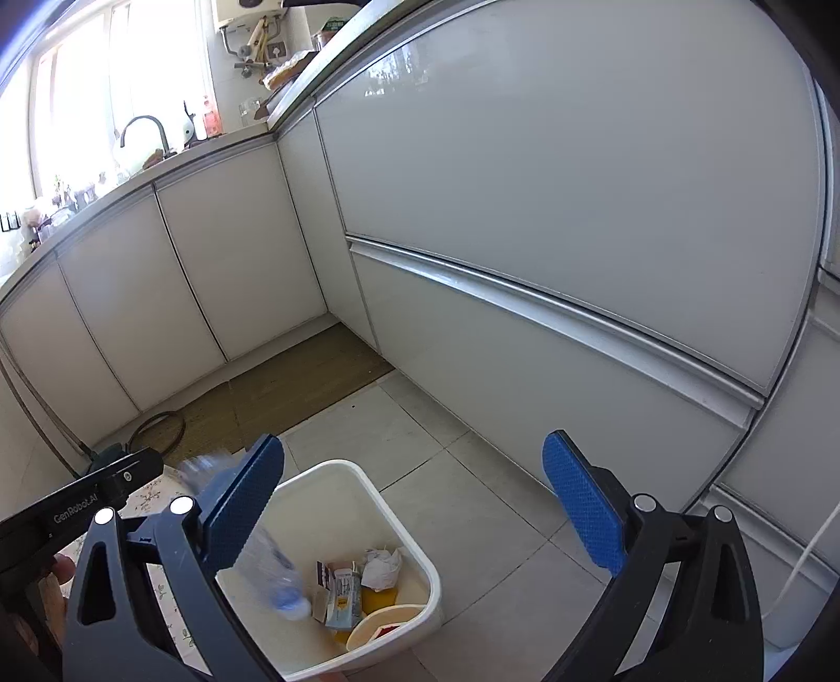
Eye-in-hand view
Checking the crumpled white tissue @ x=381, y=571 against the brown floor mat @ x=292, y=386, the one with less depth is the crumpled white tissue.
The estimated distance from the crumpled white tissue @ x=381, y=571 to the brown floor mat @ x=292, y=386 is 66cm.
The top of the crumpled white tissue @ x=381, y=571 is 8cm above the floor.
